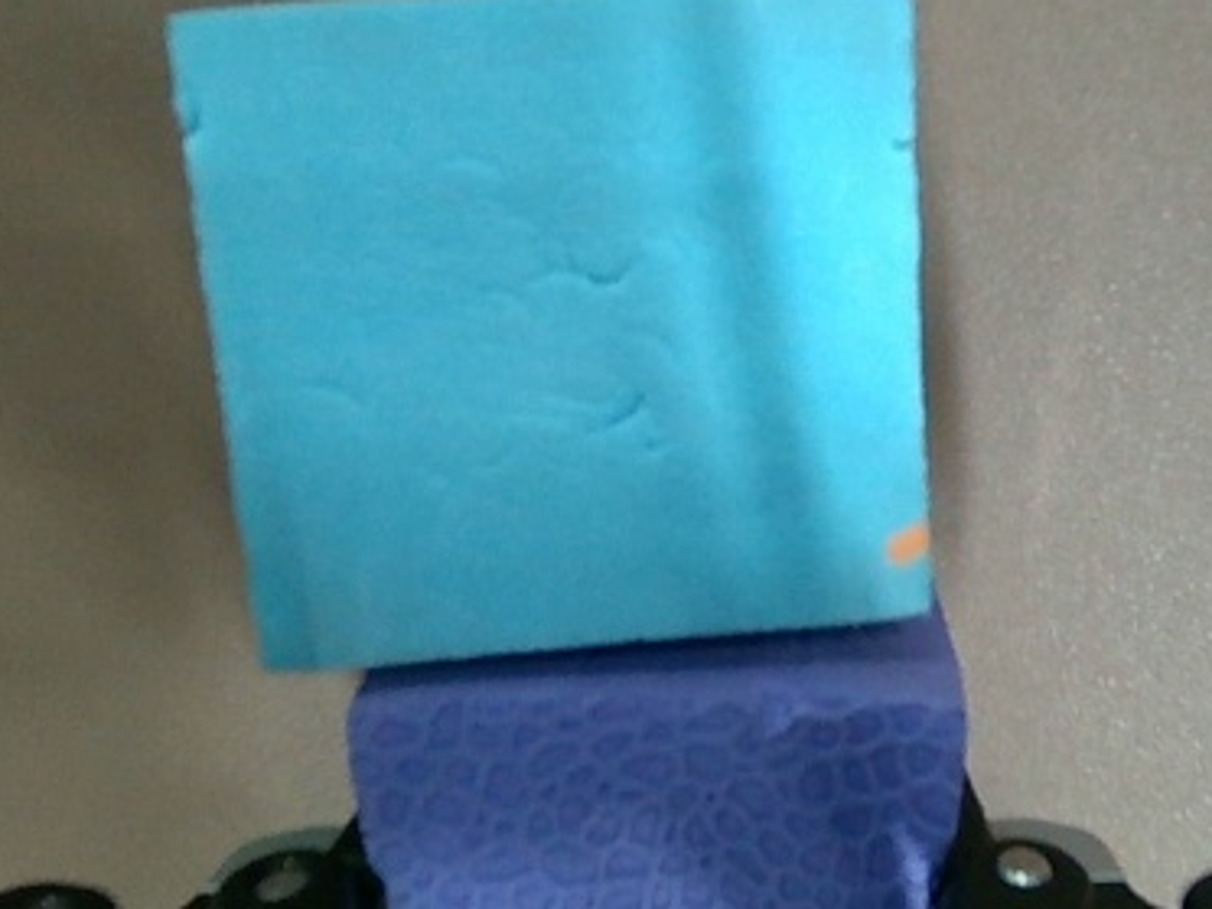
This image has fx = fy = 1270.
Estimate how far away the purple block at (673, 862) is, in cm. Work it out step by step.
Physical size ≈ 5.3 cm
Endpoints: (385, 895), (955, 830)
Apparent size = √((955 − 385)² + (895 − 830)²) = 574 px
Distance = focal length × physical size / apparent size = 1270 × 5.3 / 574 = 11.7 cm
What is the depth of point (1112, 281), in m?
0.168
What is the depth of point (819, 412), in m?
0.110
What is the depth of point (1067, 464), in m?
0.172
